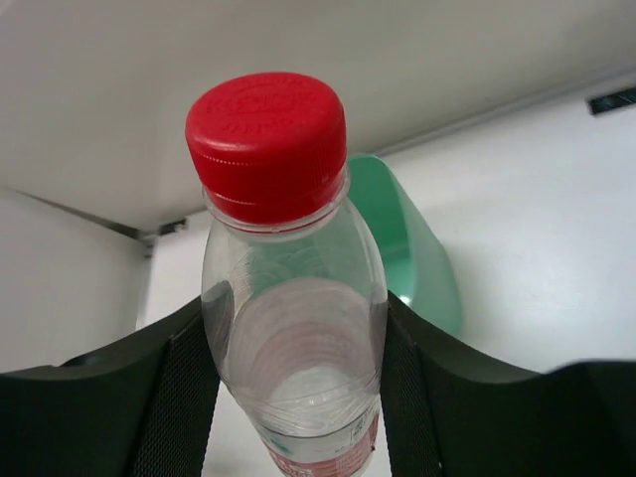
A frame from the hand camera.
Input: What distance separates point 383,303 from the camera, in cm?
Output: Approx. 11.5 cm
Input: Checking: how far is point 357,27 from my camera right now, in cm?
Output: Approx. 50.4 cm
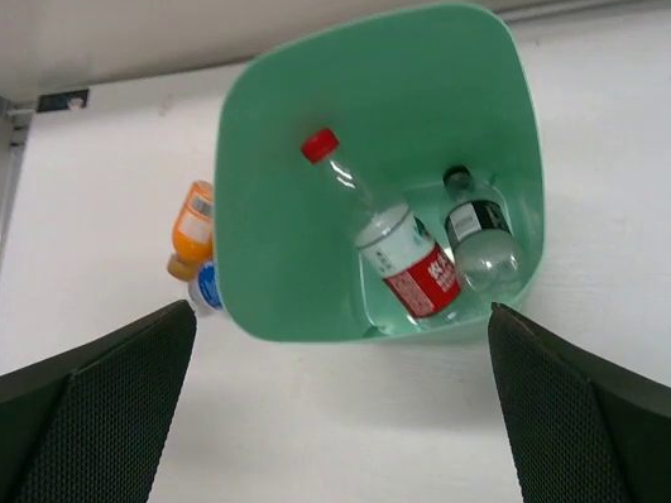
Input: What distance separates point 367,492 from the camera, in cm?
Output: Approx. 50.4 cm
Input: Checking: how far is point 54,365 from my camera right now, in cm?
Output: Approx. 9.8 cm
